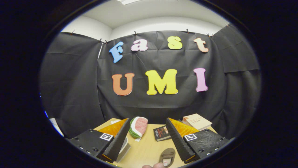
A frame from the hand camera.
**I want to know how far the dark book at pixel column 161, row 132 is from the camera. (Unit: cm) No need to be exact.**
49 centimeters.

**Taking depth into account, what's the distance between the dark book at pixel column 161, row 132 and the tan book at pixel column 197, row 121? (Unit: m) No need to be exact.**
0.32 meters.

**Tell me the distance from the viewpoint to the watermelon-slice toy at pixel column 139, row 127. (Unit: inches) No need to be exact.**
21 inches.

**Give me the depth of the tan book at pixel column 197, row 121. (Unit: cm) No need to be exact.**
47 centimeters.

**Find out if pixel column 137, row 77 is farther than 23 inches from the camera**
Yes.

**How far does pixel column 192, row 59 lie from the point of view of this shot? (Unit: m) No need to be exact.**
0.75 meters.

